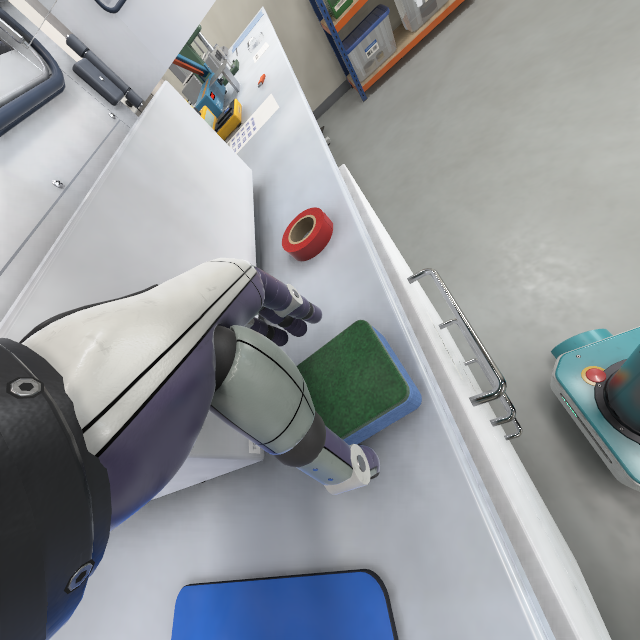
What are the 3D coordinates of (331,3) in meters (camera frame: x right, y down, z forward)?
(0.087, -2.384, 2.009)

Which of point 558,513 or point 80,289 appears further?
point 558,513

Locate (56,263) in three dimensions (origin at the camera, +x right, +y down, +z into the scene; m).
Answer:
(-0.145, -0.031, 0.147)

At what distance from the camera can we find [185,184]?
0.285 metres

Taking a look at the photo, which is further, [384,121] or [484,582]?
[384,121]

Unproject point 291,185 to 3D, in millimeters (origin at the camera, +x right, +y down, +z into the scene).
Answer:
(-44, -209, 414)

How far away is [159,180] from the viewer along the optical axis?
25.2 centimetres

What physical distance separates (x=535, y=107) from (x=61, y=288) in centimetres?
190.2

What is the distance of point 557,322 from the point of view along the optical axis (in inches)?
34.77

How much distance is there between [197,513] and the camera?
249 millimetres

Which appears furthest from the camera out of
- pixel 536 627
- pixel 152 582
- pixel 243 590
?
pixel 152 582

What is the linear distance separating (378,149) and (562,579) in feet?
7.200

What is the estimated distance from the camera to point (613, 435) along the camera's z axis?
0.569 meters

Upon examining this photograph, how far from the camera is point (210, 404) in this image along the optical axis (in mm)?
74

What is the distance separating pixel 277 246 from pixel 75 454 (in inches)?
13.57

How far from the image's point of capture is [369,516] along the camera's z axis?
6.49 inches

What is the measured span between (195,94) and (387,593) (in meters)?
2.161

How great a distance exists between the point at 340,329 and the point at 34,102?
362 mm

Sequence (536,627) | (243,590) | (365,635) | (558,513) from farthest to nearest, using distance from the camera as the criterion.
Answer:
(558,513), (243,590), (365,635), (536,627)

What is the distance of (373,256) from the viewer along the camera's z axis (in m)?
0.254

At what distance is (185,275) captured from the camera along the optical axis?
3.75 inches

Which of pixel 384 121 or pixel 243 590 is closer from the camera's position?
pixel 243 590

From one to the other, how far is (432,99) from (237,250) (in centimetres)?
215.8
